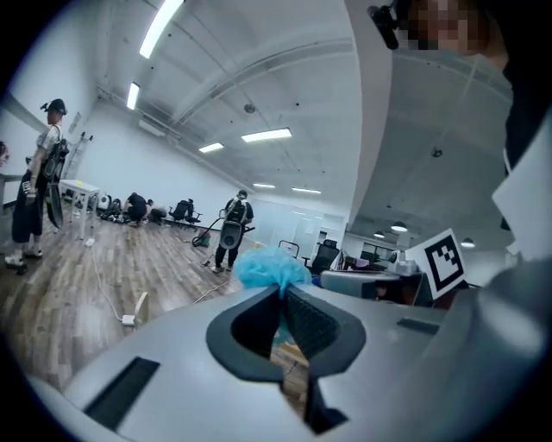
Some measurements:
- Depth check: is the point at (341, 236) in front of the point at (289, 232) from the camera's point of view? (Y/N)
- Y
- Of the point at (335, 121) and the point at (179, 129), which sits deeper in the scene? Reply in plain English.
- The more distant is the point at (179, 129).
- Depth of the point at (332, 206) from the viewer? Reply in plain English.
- Its depth is about 5.46m.
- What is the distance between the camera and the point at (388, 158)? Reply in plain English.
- 2.48m from the camera.
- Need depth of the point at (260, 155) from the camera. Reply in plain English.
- 4.64m.
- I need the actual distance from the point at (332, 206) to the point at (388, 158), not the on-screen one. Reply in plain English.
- Around 3.16m.
